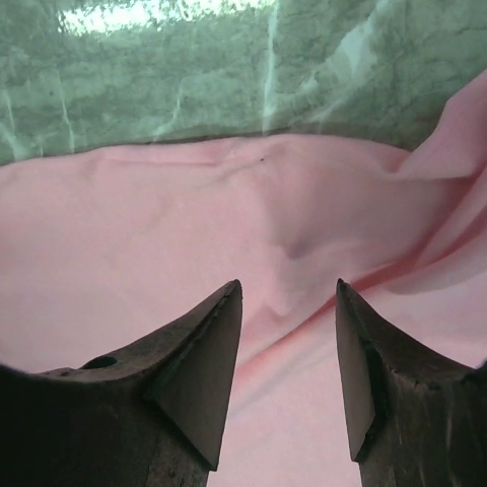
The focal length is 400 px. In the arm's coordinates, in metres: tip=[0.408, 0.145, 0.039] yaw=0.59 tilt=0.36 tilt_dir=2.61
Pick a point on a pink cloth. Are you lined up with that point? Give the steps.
Pink cloth: pixel (477, 237)
Going straight down, the gripper lands at: (298, 257)
Error right in the image: about 0.067 m
Error up in the image: about 0.020 m
Image right, in the arm's axes = (cos(yaw), sin(yaw)) = (cos(0.59), sin(0.59)) = (0.831, 0.556)
Image up, in the arm's axes = (-sin(yaw), cos(yaw)) = (-0.556, 0.831)
Move = error right * image right + error up * image up = 0.067 * (0.831, 0.556) + 0.020 * (-0.556, 0.831) = (0.045, 0.054) m
Target = tip + move = (0.408, 0.145) + (0.045, 0.054) = (0.453, 0.199) m
Distance to move = sqrt(0.045^2 + 0.054^2) = 0.070 m
Lined up (within 0.02 m)? 0.070 >= 0.02, so no
